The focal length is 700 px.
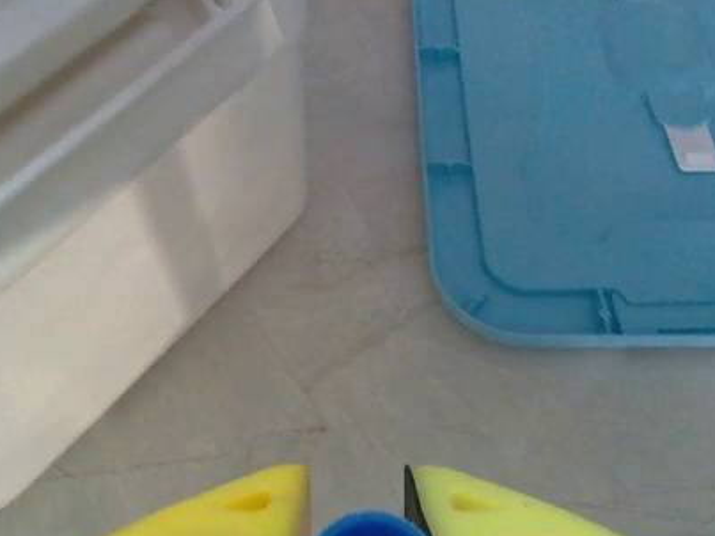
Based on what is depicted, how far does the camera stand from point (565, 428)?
257 millimetres

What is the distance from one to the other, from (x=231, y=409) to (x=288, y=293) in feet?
0.174

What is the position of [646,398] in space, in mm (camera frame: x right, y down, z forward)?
(107, 48, 261)

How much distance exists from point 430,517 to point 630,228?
246mm

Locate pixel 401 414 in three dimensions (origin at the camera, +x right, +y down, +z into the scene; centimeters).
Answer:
(1.7, 5.5, 26.4)

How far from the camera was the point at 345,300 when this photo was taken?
289 millimetres

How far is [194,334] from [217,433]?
0.044 meters

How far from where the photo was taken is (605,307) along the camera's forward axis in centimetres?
27.3

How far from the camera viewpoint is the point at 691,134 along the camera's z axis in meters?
0.316

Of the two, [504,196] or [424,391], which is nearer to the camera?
[424,391]

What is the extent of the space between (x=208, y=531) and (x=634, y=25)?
35.9 centimetres

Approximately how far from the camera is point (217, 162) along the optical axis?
22.0 centimetres

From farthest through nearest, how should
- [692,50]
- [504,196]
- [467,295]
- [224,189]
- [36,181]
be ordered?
[692,50]
[504,196]
[467,295]
[224,189]
[36,181]

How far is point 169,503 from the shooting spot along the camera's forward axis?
251 mm

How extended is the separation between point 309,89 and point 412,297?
0.427ft

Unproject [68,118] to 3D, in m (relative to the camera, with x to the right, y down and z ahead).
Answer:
(-0.057, -0.030, 0.136)

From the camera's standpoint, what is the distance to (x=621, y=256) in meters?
0.287

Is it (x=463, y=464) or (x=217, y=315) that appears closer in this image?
(x=463, y=464)

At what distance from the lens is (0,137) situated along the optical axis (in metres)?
0.133

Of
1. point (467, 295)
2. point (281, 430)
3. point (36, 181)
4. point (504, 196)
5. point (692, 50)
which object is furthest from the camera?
point (692, 50)

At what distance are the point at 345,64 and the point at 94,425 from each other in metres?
0.212

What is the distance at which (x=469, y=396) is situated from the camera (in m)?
0.265

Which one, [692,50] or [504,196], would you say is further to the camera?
[692,50]
